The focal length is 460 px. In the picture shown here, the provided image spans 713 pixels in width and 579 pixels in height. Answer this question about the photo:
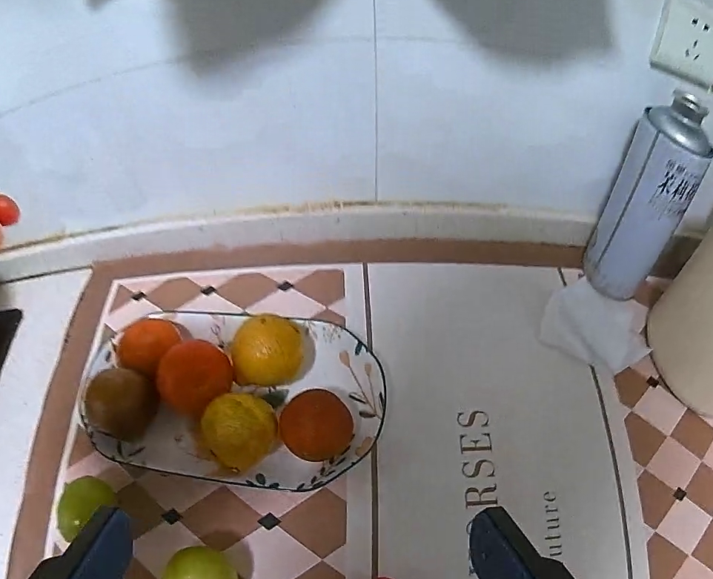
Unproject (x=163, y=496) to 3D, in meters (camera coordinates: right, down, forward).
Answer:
(-0.162, 0.170, 0.331)

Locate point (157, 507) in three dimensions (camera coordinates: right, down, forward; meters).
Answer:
(-0.166, 0.178, 0.324)

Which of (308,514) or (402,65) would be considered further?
(402,65)

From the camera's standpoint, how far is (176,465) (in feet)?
1.113

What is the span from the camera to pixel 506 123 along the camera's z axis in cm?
41.8

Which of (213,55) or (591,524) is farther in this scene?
(213,55)

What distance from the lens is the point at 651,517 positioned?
1.039ft

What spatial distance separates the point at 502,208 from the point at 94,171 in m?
0.446

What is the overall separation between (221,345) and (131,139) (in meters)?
0.230

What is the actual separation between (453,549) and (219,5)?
47.4 cm

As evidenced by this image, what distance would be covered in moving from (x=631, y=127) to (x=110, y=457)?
599mm

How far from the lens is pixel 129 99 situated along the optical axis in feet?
1.212

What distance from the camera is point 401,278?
1.594ft

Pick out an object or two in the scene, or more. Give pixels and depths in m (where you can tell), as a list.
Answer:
- spray can [647, 199]: 0.378 m
- oval glass plate [372, 400]
- white cloth [591, 325]: 0.435 m

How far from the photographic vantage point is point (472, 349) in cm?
42.8

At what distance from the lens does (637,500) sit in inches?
12.91

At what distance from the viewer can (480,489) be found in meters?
0.341

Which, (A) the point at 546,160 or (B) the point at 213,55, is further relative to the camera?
(A) the point at 546,160
